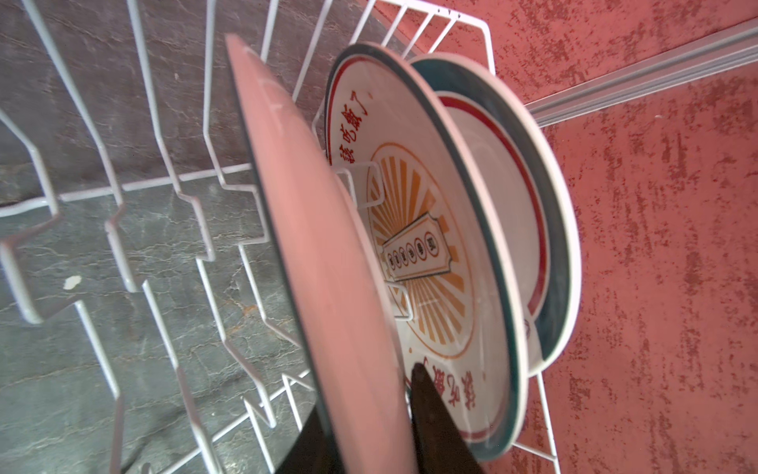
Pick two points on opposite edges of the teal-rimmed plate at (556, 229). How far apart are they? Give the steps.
Actual size ≈ 12.4 cm
Edges: (461, 56), (570, 335)
Apparent size = √((570 − 461)² + (335 − 56)²) = 300 px
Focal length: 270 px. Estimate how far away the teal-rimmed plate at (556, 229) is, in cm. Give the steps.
Distance = focal length × actual size / apparent size = 270 × 12.4 / 300 = 11.2 cm
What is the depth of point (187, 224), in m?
0.177
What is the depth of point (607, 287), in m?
0.373
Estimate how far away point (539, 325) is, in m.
0.128
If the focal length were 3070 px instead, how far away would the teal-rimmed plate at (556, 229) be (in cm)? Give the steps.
Distance = focal length × actual size / apparent size = 3070 × 12.4 / 300 = 126.9 cm
